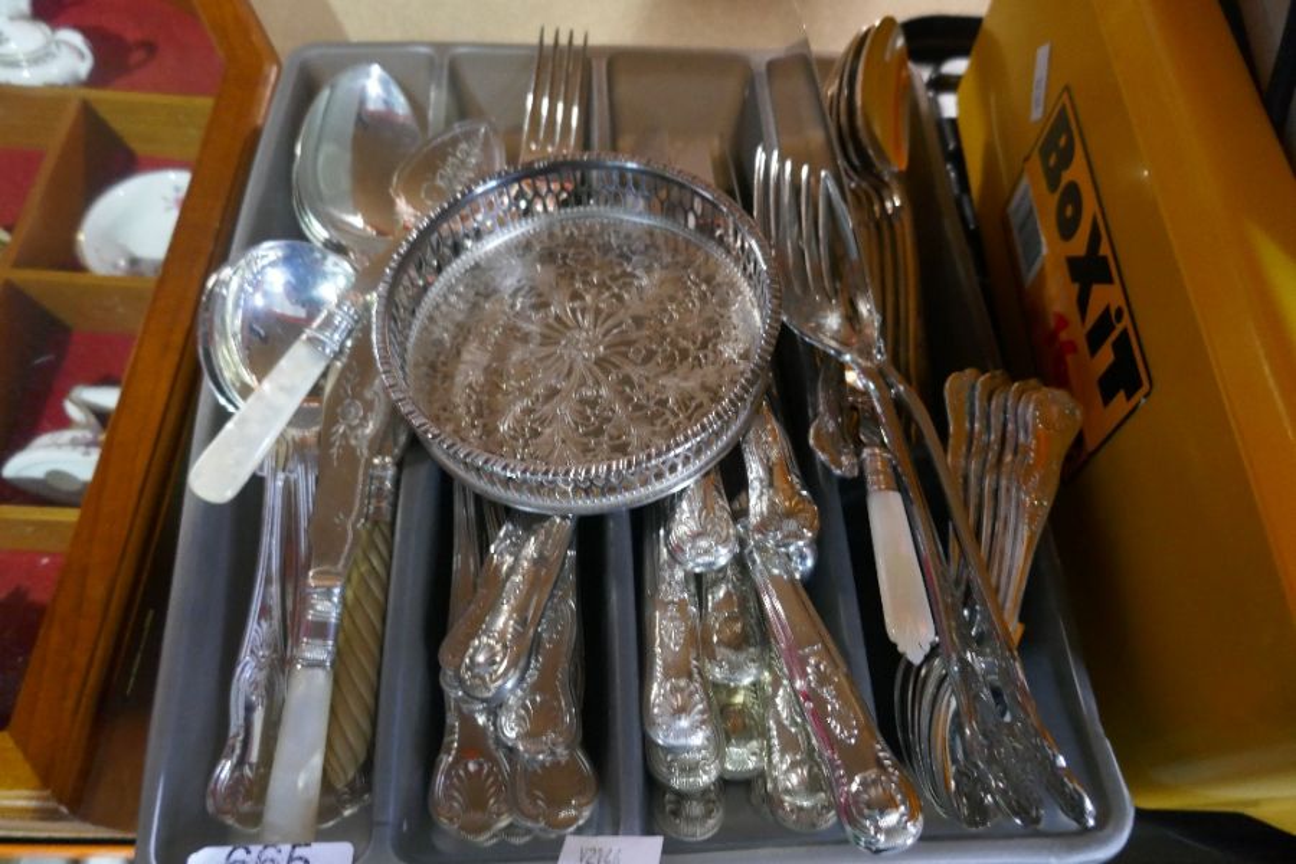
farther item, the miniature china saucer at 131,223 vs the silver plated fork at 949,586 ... the miniature china saucer
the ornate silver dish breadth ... 5.0in
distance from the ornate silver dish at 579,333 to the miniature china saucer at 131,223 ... 8.0in
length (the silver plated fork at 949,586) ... 8.0in
